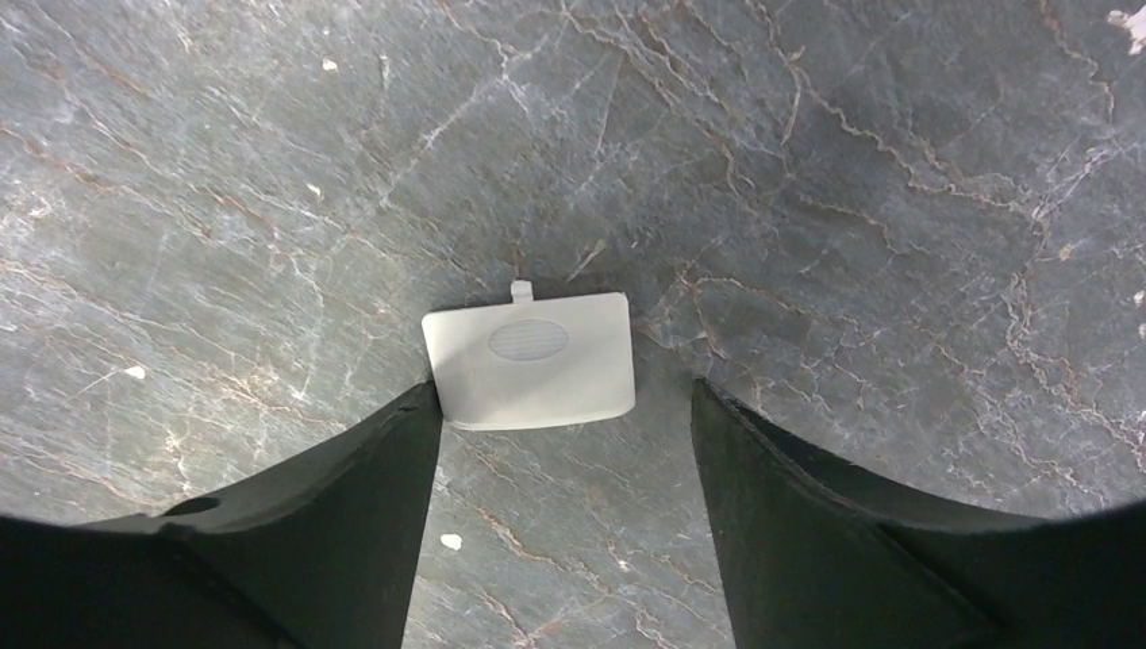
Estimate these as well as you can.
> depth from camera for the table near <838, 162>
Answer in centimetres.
Depth: 12.3 centimetres.
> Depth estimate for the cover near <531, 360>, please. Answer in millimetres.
Maybe 144 millimetres.
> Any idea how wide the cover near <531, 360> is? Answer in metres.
About 0.050 metres, judging by the image.
